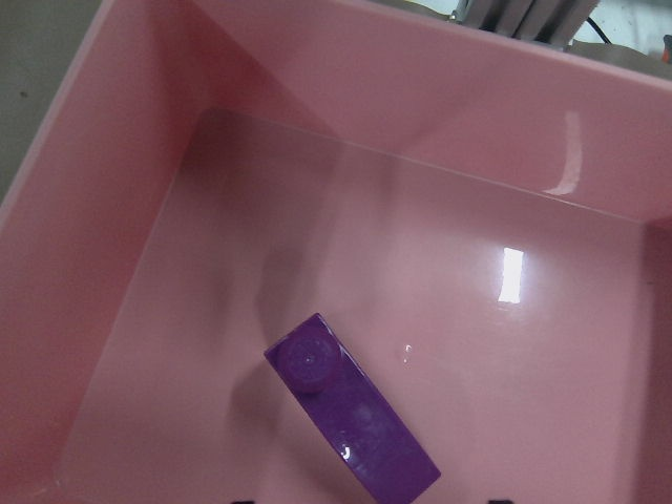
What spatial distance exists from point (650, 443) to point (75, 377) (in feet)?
0.960

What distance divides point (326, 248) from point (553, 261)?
0.129 m

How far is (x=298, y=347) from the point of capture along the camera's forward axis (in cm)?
20.5

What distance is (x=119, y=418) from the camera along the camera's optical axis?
0.806ft

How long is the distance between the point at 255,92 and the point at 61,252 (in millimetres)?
132

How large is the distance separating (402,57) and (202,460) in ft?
0.701

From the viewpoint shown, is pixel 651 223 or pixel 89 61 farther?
pixel 651 223

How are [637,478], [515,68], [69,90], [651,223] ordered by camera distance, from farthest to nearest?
[651,223]
[637,478]
[515,68]
[69,90]

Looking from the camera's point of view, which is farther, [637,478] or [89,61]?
[637,478]

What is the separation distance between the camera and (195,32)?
0.775 feet

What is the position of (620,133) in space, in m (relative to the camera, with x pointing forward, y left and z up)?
(0.223, -0.130, 0.055)

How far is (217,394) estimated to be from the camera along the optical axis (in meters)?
0.251

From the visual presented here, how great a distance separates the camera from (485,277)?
0.272m

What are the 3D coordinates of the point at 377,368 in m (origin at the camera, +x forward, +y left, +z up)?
(0.257, -0.022, -0.060)

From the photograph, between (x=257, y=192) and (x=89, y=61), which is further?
(x=257, y=192)

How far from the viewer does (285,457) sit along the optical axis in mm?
244

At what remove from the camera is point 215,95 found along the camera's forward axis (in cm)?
28.3

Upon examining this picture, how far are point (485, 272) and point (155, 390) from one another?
187mm

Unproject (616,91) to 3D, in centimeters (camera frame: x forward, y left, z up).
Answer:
(20.1, -11.6, 6.7)

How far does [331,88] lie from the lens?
249 mm

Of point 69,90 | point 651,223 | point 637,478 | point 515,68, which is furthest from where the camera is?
point 651,223

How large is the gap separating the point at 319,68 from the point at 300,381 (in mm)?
147

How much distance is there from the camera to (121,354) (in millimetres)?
254
